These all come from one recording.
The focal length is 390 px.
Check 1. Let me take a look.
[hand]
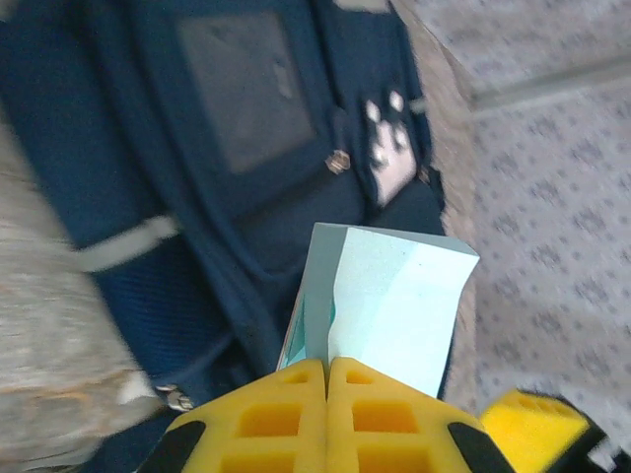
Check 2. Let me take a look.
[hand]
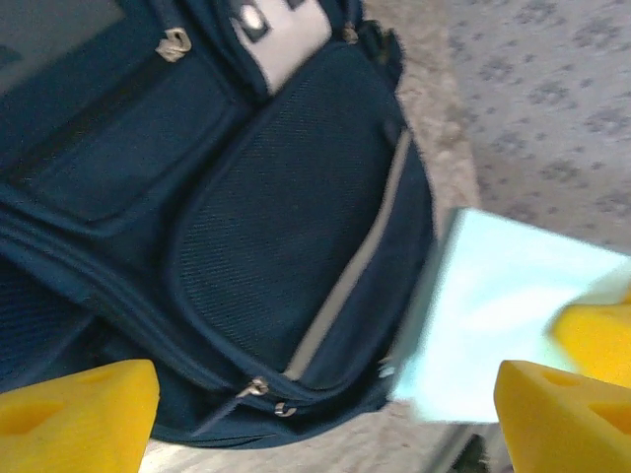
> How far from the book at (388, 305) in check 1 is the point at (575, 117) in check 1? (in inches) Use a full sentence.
The Euclidean distance from the point at (575, 117) in check 1 to the book at (388, 305) in check 1 measures 28.6 in.
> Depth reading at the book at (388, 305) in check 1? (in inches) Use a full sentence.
Looking through the camera, the book at (388, 305) in check 1 is about 4.2 in away.
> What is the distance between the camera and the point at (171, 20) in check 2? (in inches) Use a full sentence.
Relative to the camera, the point at (171, 20) in check 2 sits at a depth of 7.4 in.
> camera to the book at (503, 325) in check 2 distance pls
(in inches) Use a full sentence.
In camera coordinates, the book at (503, 325) in check 2 has a depth of 5.4 in.
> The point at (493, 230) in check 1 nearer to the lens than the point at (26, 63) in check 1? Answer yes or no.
no
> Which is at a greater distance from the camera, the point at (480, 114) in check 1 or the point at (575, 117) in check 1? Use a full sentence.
Comparing how far the point at (480, 114) in check 1 and the point at (575, 117) in check 1 are from the camera, the farther is the point at (480, 114) in check 1.
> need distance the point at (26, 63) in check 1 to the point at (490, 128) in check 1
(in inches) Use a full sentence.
The point at (26, 63) in check 1 and the point at (490, 128) in check 1 sit about 29.9 in from each other.
